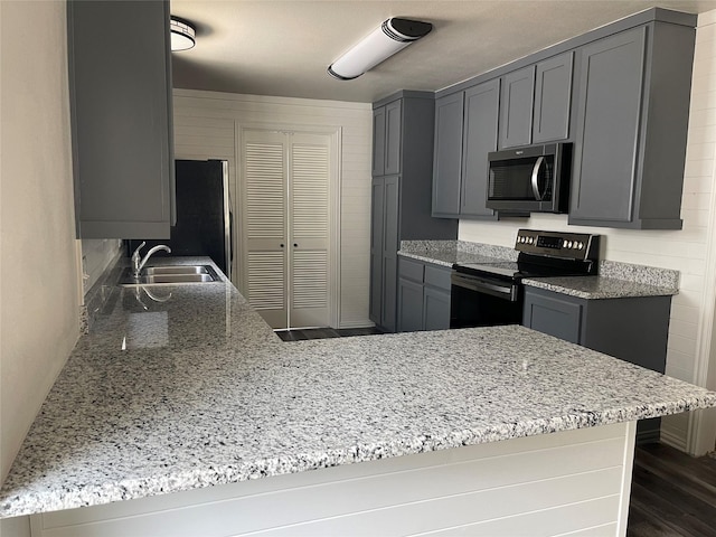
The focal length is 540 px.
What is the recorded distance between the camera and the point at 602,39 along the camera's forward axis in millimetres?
3064

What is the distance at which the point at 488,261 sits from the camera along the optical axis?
176 inches

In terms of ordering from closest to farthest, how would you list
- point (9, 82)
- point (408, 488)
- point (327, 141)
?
point (9, 82)
point (408, 488)
point (327, 141)

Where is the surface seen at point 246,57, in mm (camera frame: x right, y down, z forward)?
(-791, -1499, 3852)

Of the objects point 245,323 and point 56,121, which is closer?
point 56,121

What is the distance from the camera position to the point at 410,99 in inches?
191

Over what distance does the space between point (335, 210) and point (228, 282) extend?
8.71 ft

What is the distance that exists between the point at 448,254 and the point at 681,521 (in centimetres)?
285

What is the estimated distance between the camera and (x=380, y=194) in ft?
17.7

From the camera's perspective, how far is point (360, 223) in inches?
225

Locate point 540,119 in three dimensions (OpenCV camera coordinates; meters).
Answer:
(1.20, -0.98, 3.54)

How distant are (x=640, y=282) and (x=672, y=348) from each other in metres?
0.40

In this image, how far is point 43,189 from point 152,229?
1.73 ft

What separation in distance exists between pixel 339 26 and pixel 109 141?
1.97 m

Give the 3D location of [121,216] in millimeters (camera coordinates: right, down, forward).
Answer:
(-704, -155, 1612)

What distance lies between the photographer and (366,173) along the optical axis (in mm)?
5664

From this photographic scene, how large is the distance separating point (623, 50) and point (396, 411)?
2708 millimetres

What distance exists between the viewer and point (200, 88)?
4.93 metres

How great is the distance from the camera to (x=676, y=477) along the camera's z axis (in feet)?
8.99

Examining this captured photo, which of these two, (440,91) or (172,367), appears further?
(440,91)

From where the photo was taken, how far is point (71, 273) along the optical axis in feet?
4.95

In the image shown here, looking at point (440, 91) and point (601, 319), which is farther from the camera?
point (440, 91)

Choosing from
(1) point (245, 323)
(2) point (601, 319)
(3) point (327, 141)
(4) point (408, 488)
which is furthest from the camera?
(3) point (327, 141)
